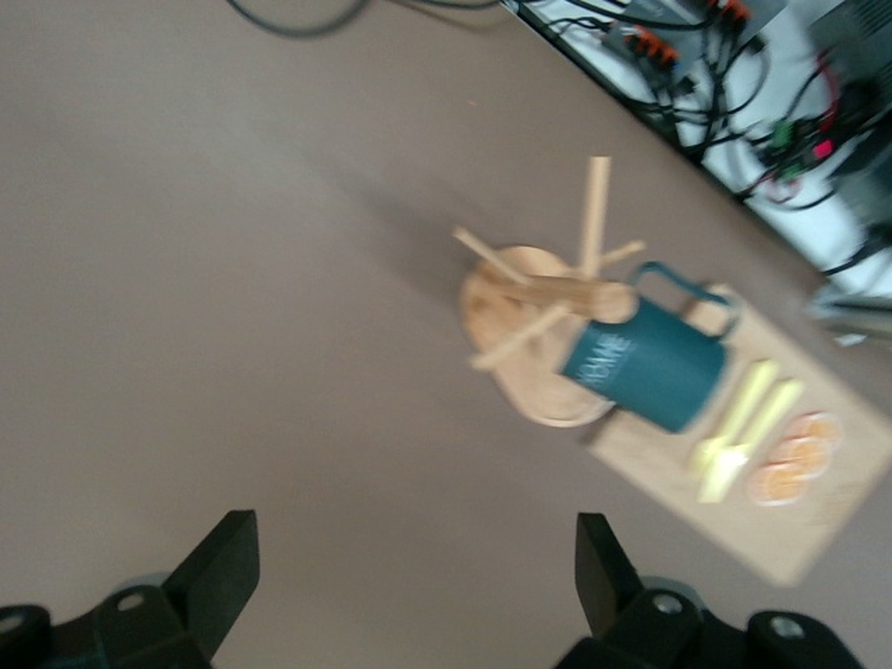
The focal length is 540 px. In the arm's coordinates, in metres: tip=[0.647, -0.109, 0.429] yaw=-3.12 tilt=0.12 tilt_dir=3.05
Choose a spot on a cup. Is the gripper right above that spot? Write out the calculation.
Cup: pixel (647, 367)
Spot straight below the gripper: (393, 358)
Error right in the picture ≈ 0.159 m
Error up in the picture ≈ 0.023 m
Picture right, in the arm's axes = (cos(yaw), sin(yaw)) = (cos(-3.12), sin(-3.12)) = (-1.000, -0.022)
Picture up, in the arm's axes = (-sin(yaw), cos(yaw)) = (0.022, -1.000)
Move = error right · picture right + error up · picture up = 0.159 · (-1.000, -0.022) + 0.023 · (0.022, -1.000) = (-0.158, -0.026) m
Goal = tip + move = (0.647, -0.109) + (-0.158, -0.026) = (0.489, -0.135) m
Distance to move = √((-0.158)² + (-0.026)²) = 0.160 m
Lined up (within 0.02 m)? 0.160 ≥ 0.02, so no
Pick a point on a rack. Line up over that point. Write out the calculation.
Rack: pixel (537, 328)
Spot straight below the gripper: (393, 358)
Error right in the picture ≈ 0.103 m
Error up in the picture ≈ 0.046 m
Picture right, in the arm's axes = (cos(yaw), sin(yaw)) = (cos(-3.12), sin(-3.12)) = (-1.000, -0.022)
Picture up, in the arm's axes = (-sin(yaw), cos(yaw)) = (0.022, -1.000)
Move = error right · picture right + error up · picture up = 0.103 · (-1.000, -0.022) + 0.046 · (0.022, -1.000) = (-0.102, -0.048) m
Goal = tip + move = (0.647, -0.109) + (-0.102, -0.048) = (0.545, -0.157) m
Distance to move = √((-0.102)² + (-0.048)²) = 0.113 m
Lined up to begin with (within 0.02 m)? 0.113 ≥ 0.02, so no
